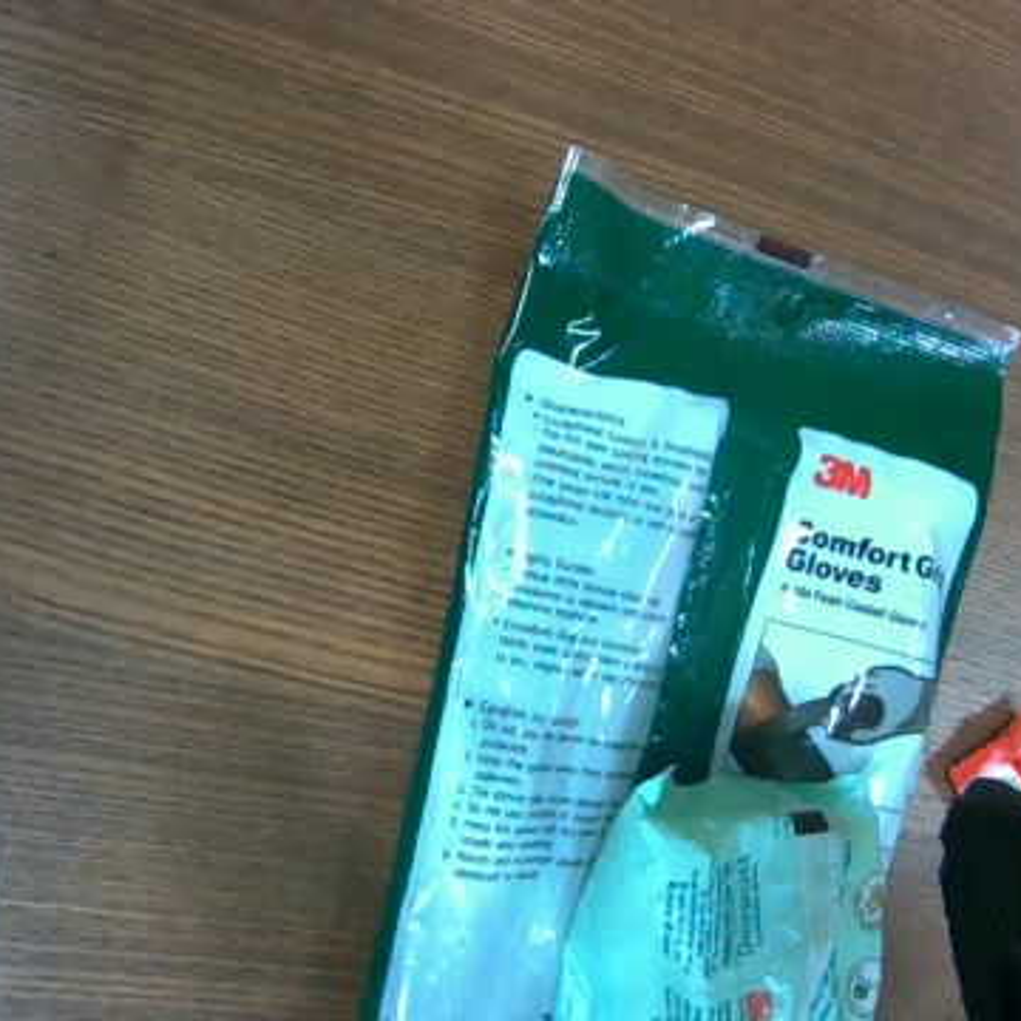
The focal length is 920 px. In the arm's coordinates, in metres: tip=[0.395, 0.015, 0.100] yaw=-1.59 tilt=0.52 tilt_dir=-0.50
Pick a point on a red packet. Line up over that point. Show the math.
Red packet: at (1016, 761)
Where the gripper would land: (335, 667)
Gap right in the picture ≈ 0.185 m
Gap up in the picture ≈ -0.031 m
Picture right, in the arm's axes = (cos(yaw), sin(yaw)) = (cos(-1.59), sin(-1.59)) = (-0.019, -1.000)
Picture up, in the arm's axes = (-sin(yaw), cos(yaw)) = (1.000, -0.019)
Move = gap right * picture right + gap up * picture up = 0.185 * (-0.019, -1.000) + (-0.031) * (1.000, -0.019) = (-0.035, -0.184) m
Target = tip + move = (0.395, 0.015) + (-0.035, -0.184) = (0.360, -0.169) m
Length of the move = sqrt((-0.035)^2 + (-0.184)^2) = 0.187 m
Already lined up (within 0.02 m)? 0.187 >= 0.02, so no
